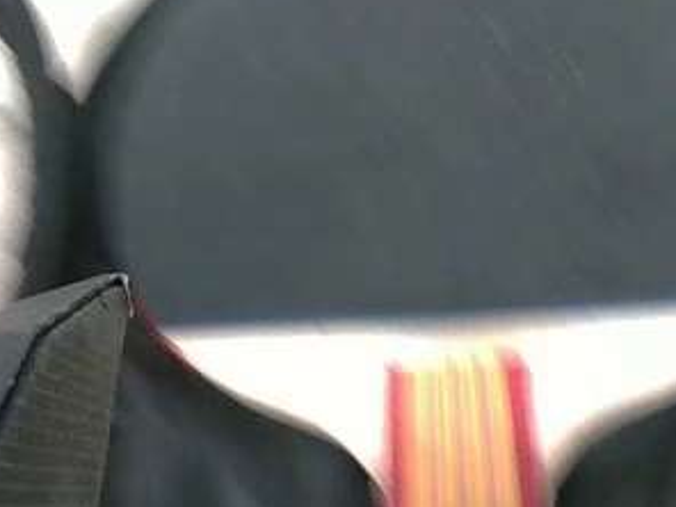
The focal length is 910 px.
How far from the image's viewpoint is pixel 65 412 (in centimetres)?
8.2

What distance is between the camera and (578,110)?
0.188 meters

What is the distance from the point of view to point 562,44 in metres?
0.196

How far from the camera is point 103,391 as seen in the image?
0.096 meters

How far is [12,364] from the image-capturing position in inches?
2.91
